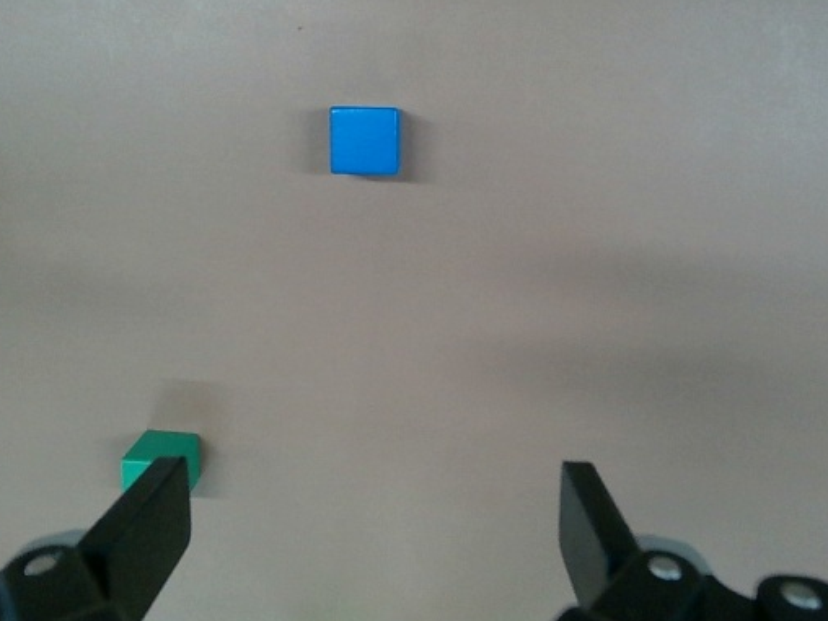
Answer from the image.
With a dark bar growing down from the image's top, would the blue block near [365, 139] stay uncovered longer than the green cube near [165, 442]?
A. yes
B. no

B

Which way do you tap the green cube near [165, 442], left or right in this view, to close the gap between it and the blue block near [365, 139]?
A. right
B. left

A

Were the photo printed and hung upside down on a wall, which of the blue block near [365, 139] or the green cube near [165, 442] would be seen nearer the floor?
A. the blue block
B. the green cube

A

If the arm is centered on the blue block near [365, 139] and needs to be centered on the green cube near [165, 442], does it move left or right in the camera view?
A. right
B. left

B

